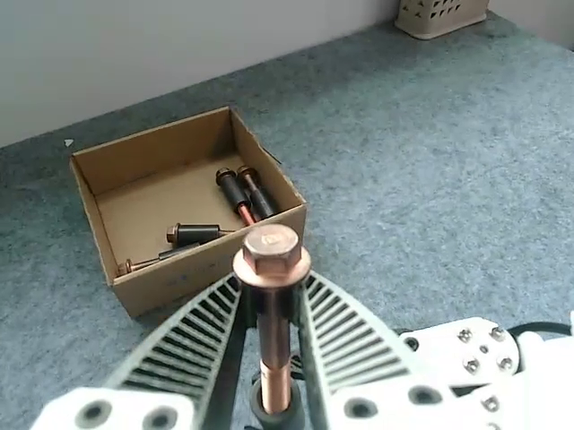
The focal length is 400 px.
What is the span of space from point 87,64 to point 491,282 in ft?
1.467

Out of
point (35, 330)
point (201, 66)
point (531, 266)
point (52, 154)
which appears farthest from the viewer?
point (201, 66)

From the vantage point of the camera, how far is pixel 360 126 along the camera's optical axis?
0.466m

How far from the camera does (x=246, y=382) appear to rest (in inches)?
11.02

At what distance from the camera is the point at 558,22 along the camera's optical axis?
3.014 feet

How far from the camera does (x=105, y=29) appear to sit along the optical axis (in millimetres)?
418

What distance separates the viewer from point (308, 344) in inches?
3.67

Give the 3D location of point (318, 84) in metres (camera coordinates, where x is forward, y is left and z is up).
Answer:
(0.520, -0.041, 0.167)

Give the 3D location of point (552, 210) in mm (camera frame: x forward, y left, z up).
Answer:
(386, -252, 4)

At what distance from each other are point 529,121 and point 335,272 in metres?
0.321

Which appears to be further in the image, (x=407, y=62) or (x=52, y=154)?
(x=407, y=62)

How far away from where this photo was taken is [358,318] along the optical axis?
0.321 ft

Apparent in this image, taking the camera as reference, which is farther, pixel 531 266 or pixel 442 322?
pixel 531 266

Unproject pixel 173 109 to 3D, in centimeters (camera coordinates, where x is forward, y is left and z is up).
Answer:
(48.1, 13.4, 12.5)

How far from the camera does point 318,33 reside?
57.9cm

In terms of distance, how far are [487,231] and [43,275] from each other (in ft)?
1.262

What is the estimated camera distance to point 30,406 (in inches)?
10.56

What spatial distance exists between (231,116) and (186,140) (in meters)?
0.050

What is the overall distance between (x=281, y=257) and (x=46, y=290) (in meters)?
0.294

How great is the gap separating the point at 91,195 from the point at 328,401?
0.358 meters

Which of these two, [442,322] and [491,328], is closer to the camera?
[491,328]

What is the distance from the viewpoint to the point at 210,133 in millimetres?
407

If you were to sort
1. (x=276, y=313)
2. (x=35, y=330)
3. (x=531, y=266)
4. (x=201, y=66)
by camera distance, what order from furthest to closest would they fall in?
(x=201, y=66)
(x=531, y=266)
(x=35, y=330)
(x=276, y=313)
